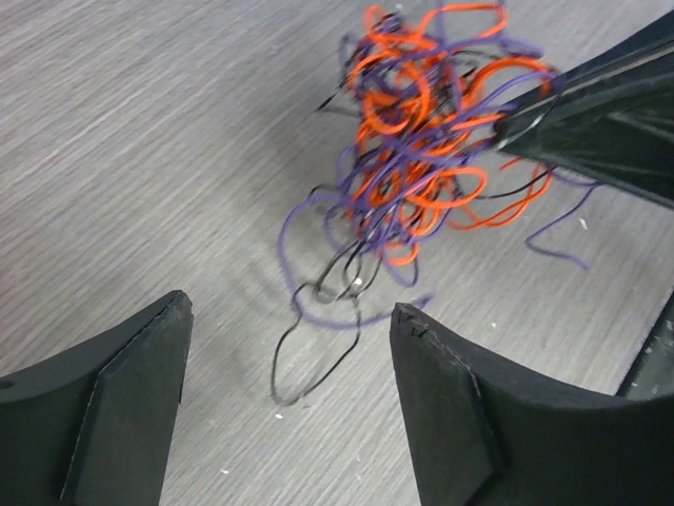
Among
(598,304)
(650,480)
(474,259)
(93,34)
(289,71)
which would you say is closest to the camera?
(650,480)

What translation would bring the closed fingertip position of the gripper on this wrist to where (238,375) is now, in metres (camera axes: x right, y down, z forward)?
(-0.031, 0.040, 0.065)

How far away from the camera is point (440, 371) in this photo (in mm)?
99

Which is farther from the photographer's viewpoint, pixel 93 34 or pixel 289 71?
pixel 289 71

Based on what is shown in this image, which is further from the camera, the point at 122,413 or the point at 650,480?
the point at 122,413

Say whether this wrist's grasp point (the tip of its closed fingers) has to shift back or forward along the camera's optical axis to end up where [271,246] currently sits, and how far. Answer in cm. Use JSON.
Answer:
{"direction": "forward", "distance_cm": 8.0}

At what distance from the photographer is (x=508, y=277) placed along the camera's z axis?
296 mm

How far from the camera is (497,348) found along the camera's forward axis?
0.285 m

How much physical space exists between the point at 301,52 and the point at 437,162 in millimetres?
124

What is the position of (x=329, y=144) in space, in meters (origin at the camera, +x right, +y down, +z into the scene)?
(-0.005, -0.059, 0.251)

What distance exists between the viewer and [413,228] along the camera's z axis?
0.205 meters

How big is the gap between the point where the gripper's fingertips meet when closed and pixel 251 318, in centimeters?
7.7

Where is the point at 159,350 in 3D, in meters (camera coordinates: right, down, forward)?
(-0.045, 0.025, 0.112)

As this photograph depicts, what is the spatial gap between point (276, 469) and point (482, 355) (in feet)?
0.515

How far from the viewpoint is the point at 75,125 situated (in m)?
0.194

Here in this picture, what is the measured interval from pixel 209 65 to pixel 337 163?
84mm

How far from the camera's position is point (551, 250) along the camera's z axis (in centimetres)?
31.6

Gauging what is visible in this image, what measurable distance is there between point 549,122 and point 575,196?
0.196 meters

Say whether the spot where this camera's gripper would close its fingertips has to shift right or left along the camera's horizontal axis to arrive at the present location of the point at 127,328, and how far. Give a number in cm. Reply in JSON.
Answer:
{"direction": "left", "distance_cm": 3.5}

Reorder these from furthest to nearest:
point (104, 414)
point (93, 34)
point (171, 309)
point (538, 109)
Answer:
1. point (93, 34)
2. point (538, 109)
3. point (171, 309)
4. point (104, 414)

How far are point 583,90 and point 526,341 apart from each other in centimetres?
18.0

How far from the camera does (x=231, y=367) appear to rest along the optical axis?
21.2cm

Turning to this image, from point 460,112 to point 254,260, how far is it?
11.7cm

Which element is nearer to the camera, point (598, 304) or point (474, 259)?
point (474, 259)

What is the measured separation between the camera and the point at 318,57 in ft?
0.837

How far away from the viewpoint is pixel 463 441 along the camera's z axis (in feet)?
0.282

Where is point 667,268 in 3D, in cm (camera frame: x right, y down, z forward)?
(25.3, 1.2, 36.9)
